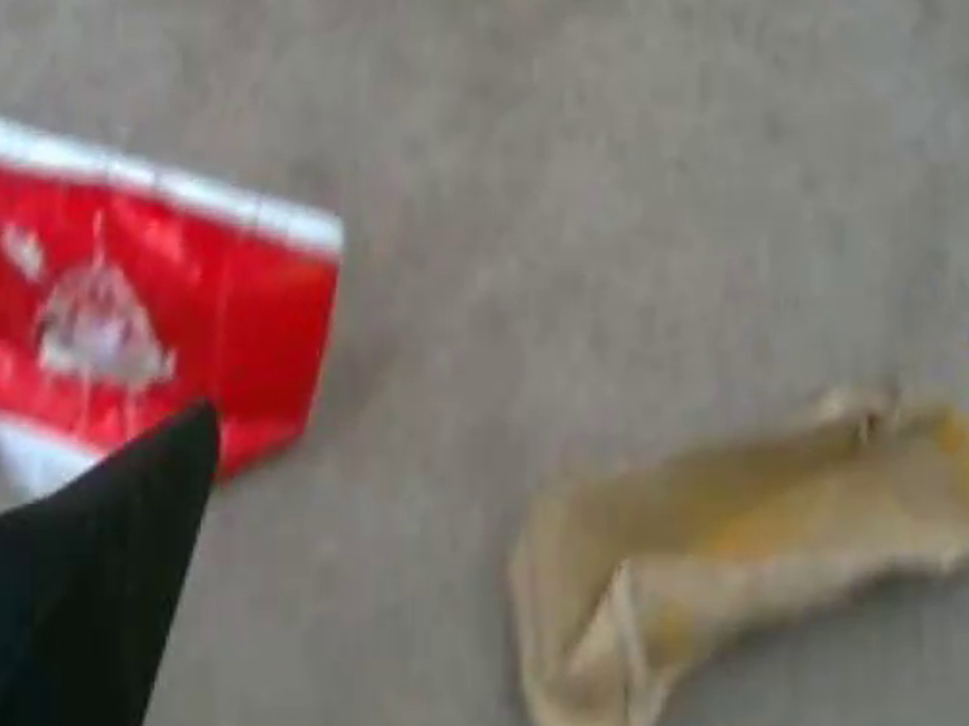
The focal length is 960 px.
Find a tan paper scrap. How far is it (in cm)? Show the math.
Pixel: (738, 555)
Edges: (517, 670), (956, 407)
Size in the image = √((956 - 517)² + (670 - 407)²) = 512 px
Physical size ≈ 16.7 cm
Depth = focal length · physical size / size in the image = 960 · 16.7 / 512 = 31.3 cm
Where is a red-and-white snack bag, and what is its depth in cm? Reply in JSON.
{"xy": [110, 294], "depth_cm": 32.5}
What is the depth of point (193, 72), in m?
0.468
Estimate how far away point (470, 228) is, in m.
0.430
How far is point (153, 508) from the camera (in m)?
0.107
